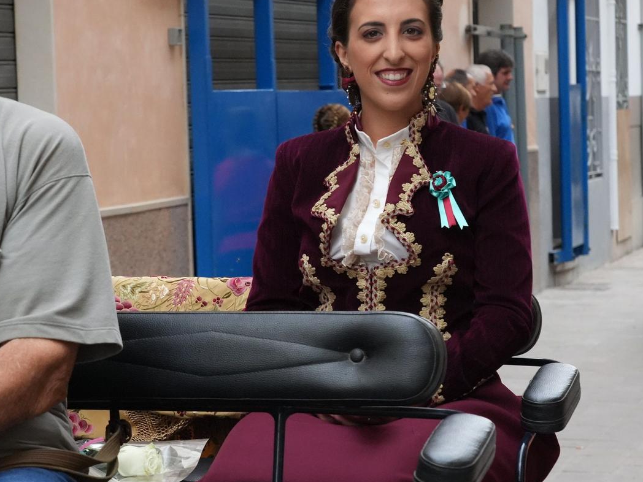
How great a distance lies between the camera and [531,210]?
50.1ft

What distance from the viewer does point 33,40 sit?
8070mm

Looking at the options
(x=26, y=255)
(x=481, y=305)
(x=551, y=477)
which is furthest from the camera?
(x=551, y=477)

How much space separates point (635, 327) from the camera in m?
13.3

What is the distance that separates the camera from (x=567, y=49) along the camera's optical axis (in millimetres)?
16952

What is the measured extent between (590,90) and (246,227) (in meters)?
9.19

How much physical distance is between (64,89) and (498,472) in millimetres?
4910

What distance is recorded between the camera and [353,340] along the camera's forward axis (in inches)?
138

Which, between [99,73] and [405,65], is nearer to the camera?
[405,65]

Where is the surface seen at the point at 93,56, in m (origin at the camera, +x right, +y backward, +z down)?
(-1.19, -8.43, -0.97)

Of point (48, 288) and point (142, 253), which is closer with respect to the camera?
point (48, 288)

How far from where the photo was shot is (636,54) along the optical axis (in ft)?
68.5

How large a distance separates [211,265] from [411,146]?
18.2ft

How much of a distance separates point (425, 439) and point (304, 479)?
0.29m

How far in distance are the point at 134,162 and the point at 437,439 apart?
238 inches

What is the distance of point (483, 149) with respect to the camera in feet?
13.2

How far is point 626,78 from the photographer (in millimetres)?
20304

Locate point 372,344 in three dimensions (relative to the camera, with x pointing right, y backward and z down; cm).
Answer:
(11, -349, 23)

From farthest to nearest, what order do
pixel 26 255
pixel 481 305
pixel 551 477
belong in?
pixel 551 477 > pixel 481 305 > pixel 26 255

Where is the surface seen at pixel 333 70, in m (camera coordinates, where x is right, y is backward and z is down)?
(0.09, -11.72, -1.24)

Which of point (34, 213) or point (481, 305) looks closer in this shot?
point (34, 213)

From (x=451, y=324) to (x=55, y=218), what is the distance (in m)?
1.17

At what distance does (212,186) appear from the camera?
9565mm
